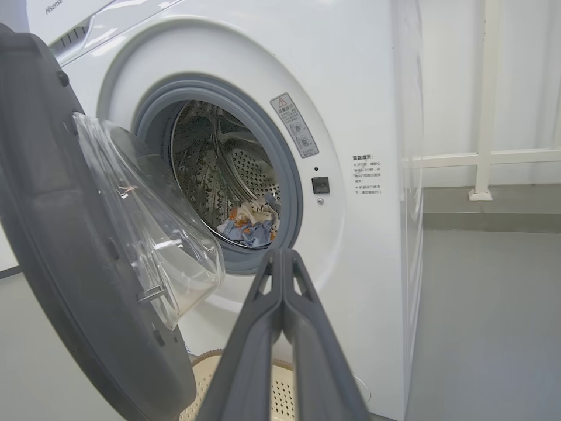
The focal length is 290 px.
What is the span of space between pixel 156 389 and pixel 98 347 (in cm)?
5.4

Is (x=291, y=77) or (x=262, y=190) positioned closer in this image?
(x=291, y=77)

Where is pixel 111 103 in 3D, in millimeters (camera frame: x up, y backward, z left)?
(177, -460, 278)

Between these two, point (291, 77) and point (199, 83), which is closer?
point (291, 77)

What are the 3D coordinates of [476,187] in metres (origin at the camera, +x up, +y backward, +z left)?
(0.080, -1.000, -0.679)

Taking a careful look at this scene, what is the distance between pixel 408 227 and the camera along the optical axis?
1.200 ft

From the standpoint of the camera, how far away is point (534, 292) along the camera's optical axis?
720mm

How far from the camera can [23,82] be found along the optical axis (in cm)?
17.1

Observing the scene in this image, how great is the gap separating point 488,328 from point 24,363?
49.80 inches

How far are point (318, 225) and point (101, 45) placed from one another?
40.2 centimetres

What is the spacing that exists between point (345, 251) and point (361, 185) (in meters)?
0.094

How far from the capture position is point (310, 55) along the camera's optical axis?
293mm

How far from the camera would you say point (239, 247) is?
0.580 meters

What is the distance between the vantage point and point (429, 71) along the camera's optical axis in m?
0.931

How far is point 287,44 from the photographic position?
11.70 inches

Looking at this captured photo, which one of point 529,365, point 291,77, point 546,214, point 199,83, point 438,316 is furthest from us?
point 546,214

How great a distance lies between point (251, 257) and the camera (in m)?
0.505

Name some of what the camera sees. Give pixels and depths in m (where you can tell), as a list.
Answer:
- steel drum (227, 169): 0.790 m
- white railing (486, 99): 0.875 m
- grey rubber ring (291, 193)
